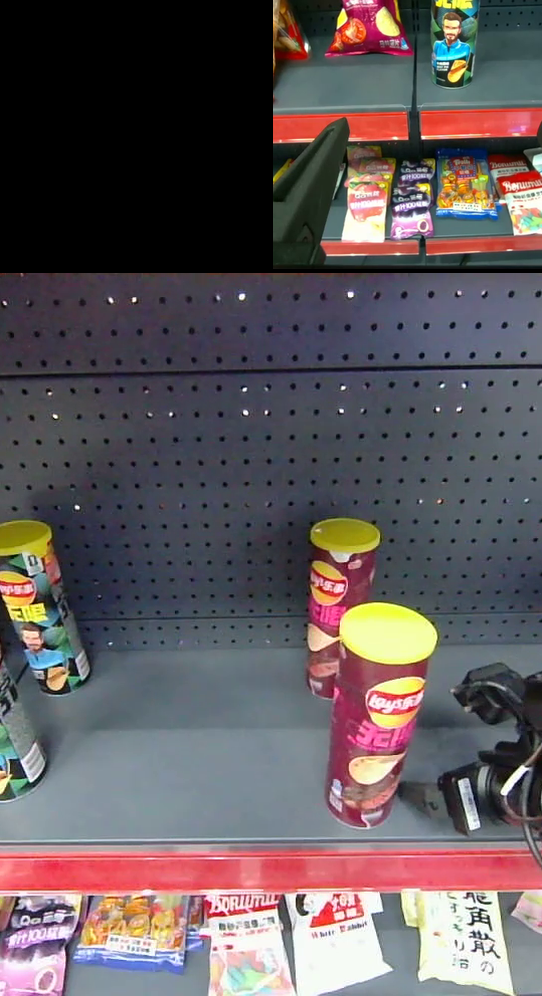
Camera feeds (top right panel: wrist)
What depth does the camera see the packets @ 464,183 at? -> 685mm.
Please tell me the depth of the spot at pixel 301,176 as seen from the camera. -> 93mm.
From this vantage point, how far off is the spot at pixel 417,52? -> 486mm.
